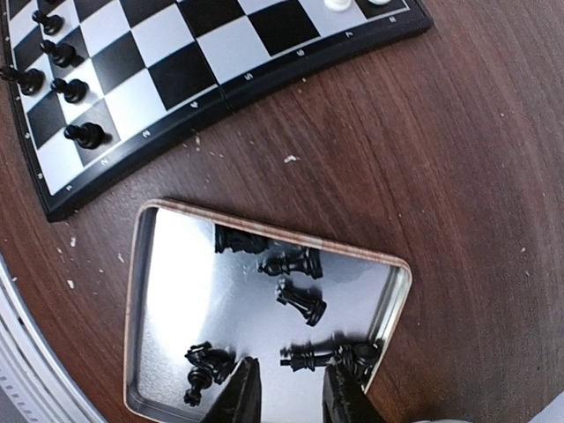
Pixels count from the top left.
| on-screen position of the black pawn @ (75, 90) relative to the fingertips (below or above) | above |
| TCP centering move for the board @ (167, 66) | 6.9 cm to the left, 10.2 cm up |
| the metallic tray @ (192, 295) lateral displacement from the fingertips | 6.1 cm to the left |
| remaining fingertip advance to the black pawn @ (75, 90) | 9.2 cm |
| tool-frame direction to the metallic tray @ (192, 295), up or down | down |
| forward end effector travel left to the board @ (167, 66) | 10.4 cm |
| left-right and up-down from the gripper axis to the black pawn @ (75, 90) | 12.8 cm to the left, 9.6 cm up |
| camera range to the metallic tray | 17.7 cm |
